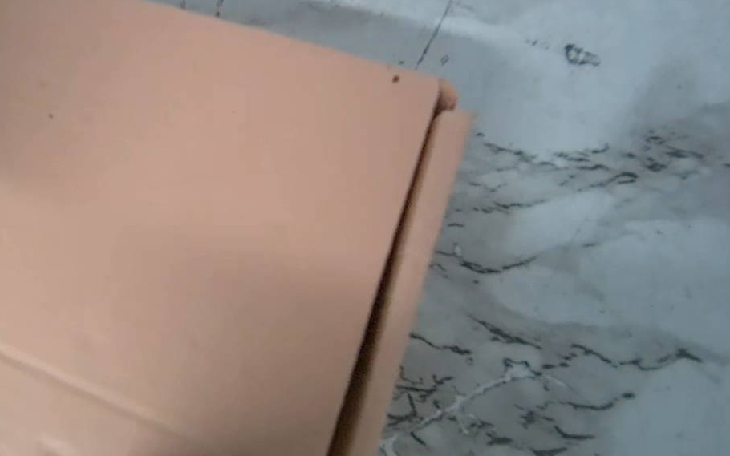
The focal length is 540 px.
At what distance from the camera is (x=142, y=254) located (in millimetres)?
100

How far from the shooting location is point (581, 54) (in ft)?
0.524

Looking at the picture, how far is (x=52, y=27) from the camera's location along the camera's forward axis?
109 mm

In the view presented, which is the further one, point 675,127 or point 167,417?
point 675,127

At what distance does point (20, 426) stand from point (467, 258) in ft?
0.365

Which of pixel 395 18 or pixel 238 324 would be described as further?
pixel 395 18

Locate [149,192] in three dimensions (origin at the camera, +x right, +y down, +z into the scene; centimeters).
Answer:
(-4.4, -0.7, 10.3)

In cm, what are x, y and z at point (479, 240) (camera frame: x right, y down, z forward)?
(2.7, 0.3, 15.0)

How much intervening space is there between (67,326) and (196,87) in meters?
0.053

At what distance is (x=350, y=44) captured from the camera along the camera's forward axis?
15.7cm

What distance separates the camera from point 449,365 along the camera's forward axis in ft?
0.473

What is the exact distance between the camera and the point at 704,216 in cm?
15.4

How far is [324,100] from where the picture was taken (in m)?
0.110

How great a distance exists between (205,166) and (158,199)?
11mm

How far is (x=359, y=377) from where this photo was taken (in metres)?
0.102

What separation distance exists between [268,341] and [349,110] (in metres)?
0.045

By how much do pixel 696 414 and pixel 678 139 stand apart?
6.3cm

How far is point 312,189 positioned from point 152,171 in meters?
0.033

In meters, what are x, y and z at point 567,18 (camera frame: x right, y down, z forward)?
(0.050, -0.052, 0.161)

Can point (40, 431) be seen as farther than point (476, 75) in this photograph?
No

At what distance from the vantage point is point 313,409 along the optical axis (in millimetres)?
98
